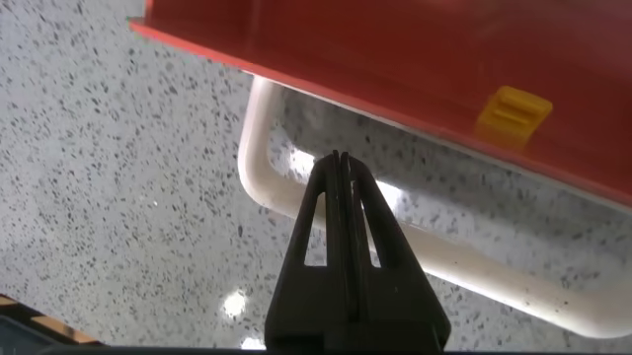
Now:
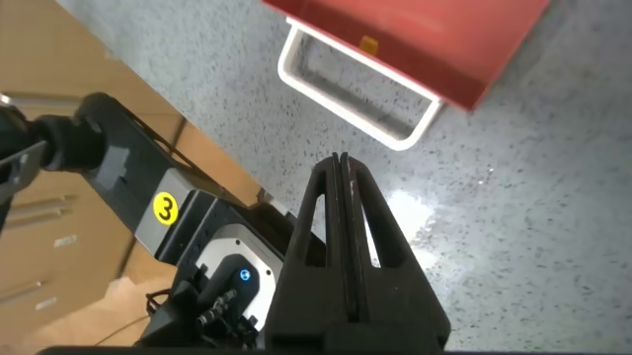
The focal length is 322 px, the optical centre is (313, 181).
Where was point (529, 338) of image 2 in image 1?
out of view
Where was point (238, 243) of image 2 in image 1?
out of view
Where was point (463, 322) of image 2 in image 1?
out of view
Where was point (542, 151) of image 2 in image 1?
out of view
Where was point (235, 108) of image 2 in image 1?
[154, 319]
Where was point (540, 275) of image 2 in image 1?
out of view
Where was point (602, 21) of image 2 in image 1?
out of view
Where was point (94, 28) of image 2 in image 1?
out of view
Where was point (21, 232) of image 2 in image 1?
out of view
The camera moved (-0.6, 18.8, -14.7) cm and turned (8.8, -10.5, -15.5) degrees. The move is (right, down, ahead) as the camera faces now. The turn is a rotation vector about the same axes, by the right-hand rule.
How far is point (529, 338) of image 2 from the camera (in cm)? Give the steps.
In image 1: out of view, so can't triangulate
Depth by eye ≈ 27.0 cm
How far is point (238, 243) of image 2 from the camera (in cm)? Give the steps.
In image 1: out of view, so can't triangulate
Depth by eye ≈ 44.5 cm
